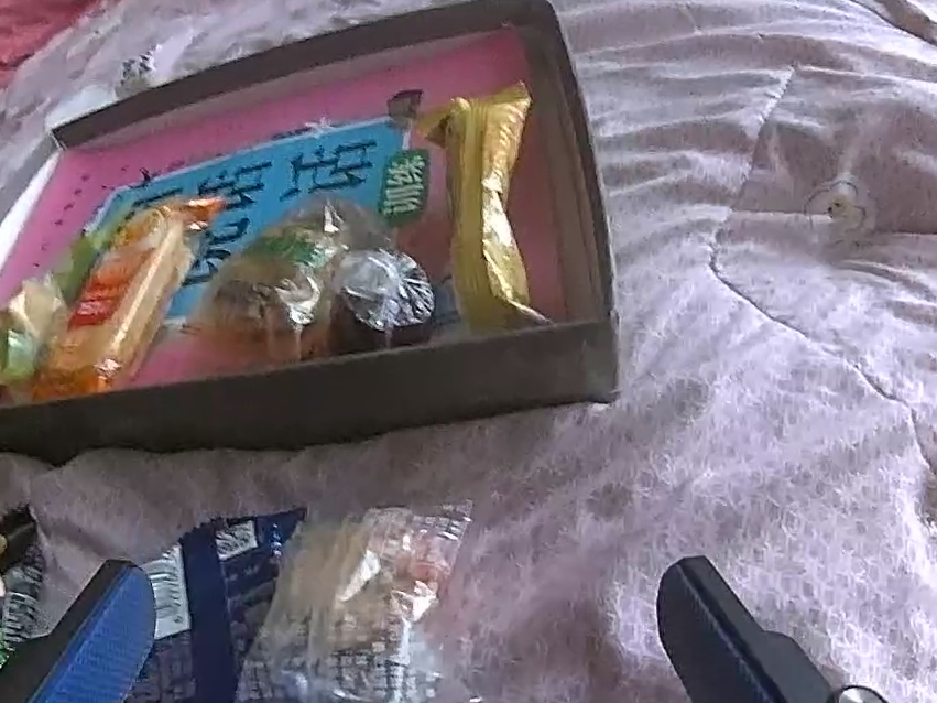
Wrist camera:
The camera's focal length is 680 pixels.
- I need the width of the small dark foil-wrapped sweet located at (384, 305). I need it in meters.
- Best guess: 0.026 m.
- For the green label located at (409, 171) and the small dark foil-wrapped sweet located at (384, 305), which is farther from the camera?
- It would be the green label.
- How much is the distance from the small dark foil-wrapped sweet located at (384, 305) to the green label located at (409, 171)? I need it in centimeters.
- It's about 11.3 cm.
